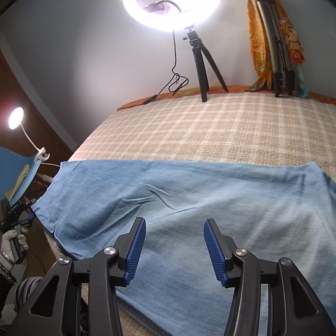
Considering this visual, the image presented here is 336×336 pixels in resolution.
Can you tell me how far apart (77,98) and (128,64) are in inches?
22.30

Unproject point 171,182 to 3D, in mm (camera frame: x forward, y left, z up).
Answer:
(261, -5, -24)

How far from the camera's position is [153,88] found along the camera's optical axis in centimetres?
56.8

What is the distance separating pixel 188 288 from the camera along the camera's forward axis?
13.2 cm

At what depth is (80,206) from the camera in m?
0.32

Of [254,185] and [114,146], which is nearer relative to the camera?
[254,185]

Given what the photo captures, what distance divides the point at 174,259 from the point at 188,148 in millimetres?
197

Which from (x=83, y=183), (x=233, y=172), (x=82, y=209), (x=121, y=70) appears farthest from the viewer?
(x=121, y=70)

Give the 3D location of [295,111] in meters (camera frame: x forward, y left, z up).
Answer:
(0.249, -0.269, 0.126)

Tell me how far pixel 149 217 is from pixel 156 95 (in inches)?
18.72

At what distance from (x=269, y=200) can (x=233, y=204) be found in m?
0.05

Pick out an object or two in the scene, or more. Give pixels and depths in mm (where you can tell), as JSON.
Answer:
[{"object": "clip lamp", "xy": [17, 117]}, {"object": "blue chair", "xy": [8, 173]}, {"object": "checked beige blanket", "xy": [223, 129], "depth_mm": 295}, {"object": "tripod", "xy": [196, 51], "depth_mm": 325}]

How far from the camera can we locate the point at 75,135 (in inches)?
56.30

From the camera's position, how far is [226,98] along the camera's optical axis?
1.234 ft

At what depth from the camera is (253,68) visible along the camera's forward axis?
34.3 centimetres

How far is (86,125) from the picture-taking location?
1.11 meters

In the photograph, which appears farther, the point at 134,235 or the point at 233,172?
the point at 233,172

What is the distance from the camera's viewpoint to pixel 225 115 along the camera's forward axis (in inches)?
12.81
